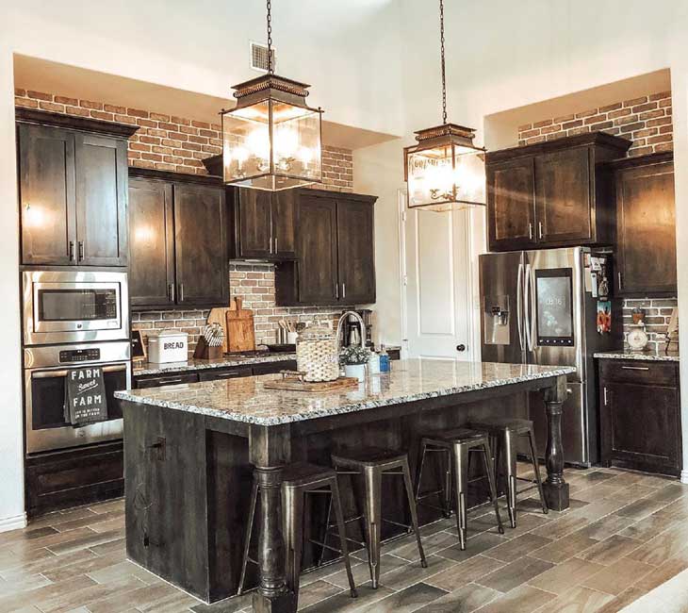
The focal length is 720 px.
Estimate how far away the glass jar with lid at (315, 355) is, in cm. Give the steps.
Endpoints: (317, 321), (317, 382)
Actual span ≈ 32.4 cm
Span in the image = 382 − 321 = 61 px
Distance from the camera = focal length × actual span / span in the image = 720 × 32.4 / 61 = 382.4 cm
